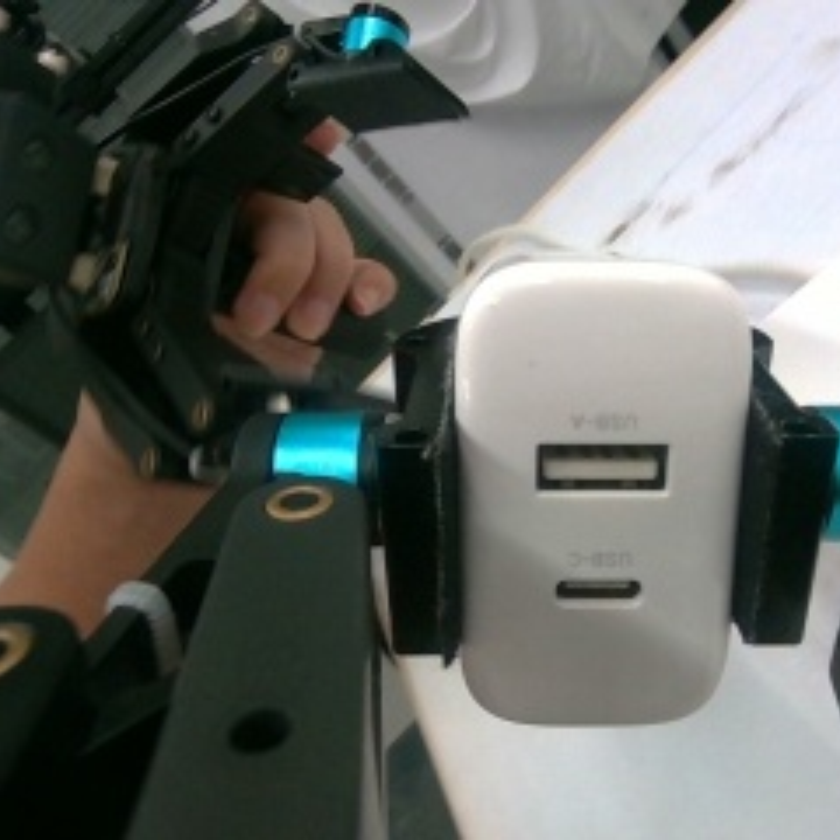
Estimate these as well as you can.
Measured end to end, the small white charger block is approximately 0.057 meters.
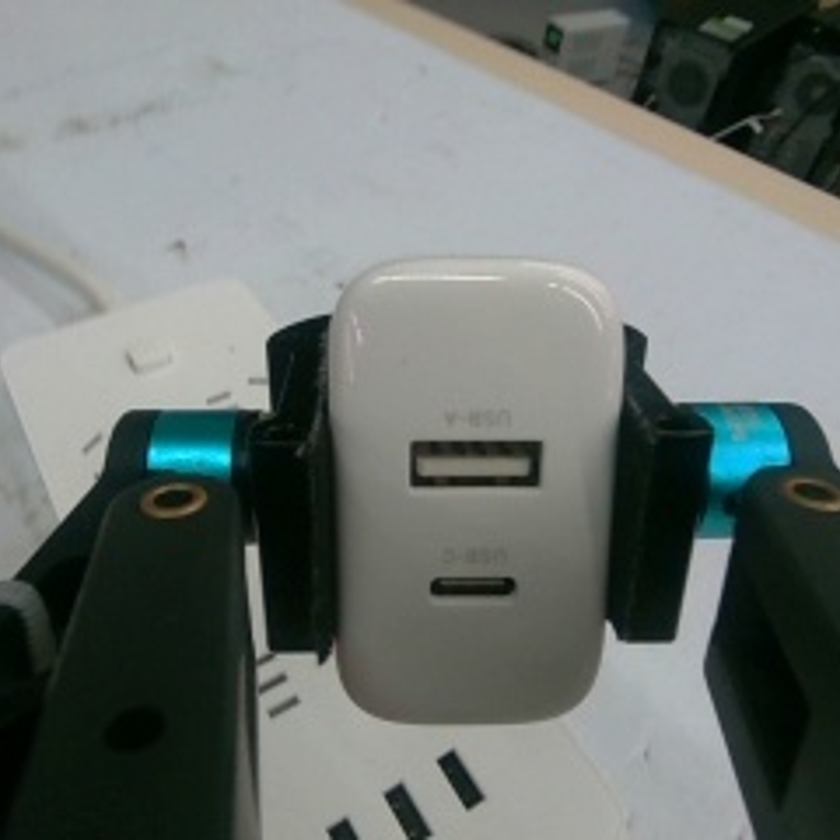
Measured end to end, the white charger is approximately 0.057 meters.
